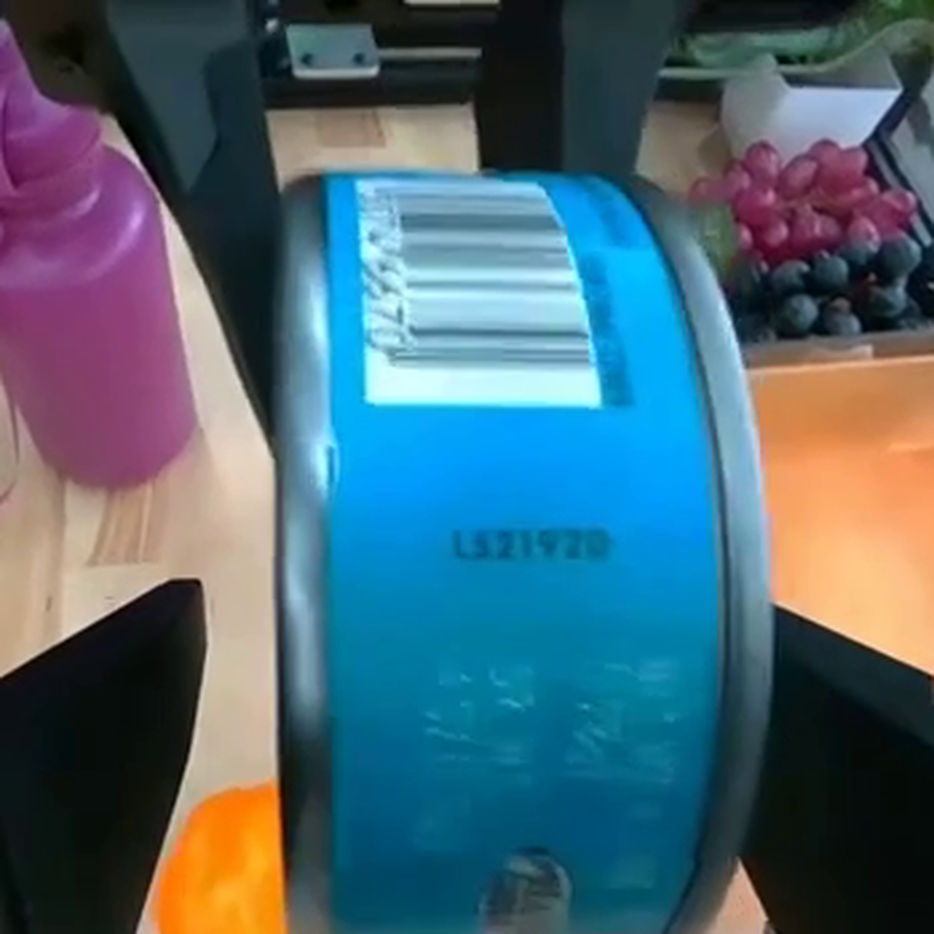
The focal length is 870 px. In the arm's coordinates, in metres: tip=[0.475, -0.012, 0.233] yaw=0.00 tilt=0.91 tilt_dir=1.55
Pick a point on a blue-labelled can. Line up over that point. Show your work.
Blue-labelled can: at (525, 616)
Going straight down, the gripper lands at: (451, 622)
Gap right in the image ≈ -0.001 m
Gap up in the image ≈ -0.019 m
Image right, in the arm's axes = (cos(yaw), sin(yaw)) = (cos(0.00), sin(0.00)) = (1.000, 0.000)
Image up, in the arm's axes = (-sin(yaw), cos(yaw)) = (0.000, 1.000)
Move = gap right * image right + gap up * image up = -0.001 * (1.000, 0.000) + (-0.019) * (0.000, 1.000) = (-0.001, -0.019) m
Target = tip + move = (0.475, -0.012) + (-0.001, -0.019) = (0.474, -0.031) m
Distance to move = sqrt((-0.001)^2 + (-0.019)^2) = 0.019 m
Lined up to begin with (within 0.02 m)? 0.019 < 0.02, so yes
